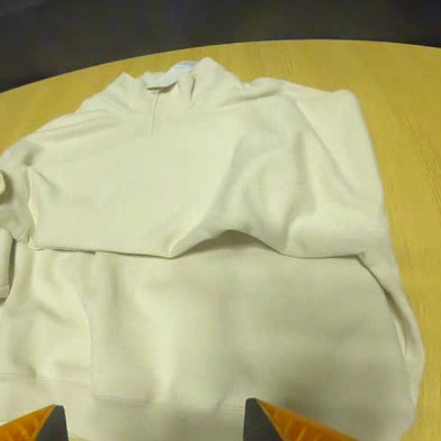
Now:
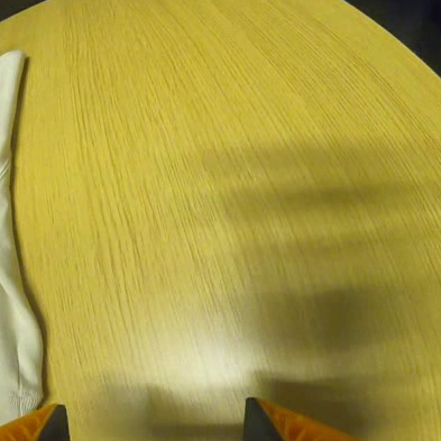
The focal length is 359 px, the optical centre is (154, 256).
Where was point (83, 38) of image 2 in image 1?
[405, 105]
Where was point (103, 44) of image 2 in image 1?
[429, 122]
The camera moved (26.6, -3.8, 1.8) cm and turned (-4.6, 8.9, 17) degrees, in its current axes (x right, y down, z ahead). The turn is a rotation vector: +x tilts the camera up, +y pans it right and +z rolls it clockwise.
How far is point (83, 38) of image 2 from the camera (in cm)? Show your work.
In image 1: (405, 105)
Lens distortion: too large to triangulate
Estimated depth ~ 33.5 cm
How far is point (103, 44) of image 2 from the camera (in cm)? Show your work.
In image 1: (429, 122)
Lens distortion: too large to triangulate
Estimated depth ~ 31.8 cm
